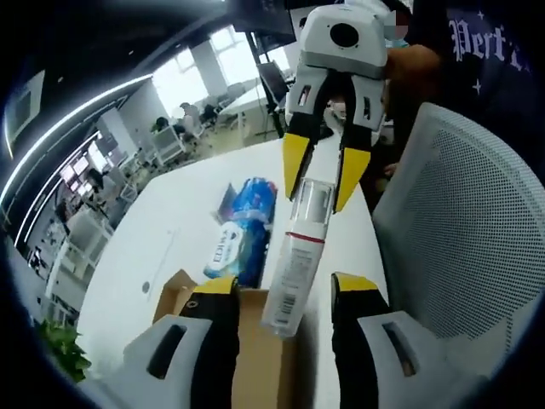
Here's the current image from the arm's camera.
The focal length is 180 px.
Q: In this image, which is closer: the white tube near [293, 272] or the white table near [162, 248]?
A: the white tube
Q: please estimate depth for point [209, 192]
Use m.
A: around 0.627 m
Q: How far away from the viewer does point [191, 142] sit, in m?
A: around 3.153 m
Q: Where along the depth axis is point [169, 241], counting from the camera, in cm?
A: around 49.3 cm
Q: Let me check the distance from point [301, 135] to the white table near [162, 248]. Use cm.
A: around 56.7 cm
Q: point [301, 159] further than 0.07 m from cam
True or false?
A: true
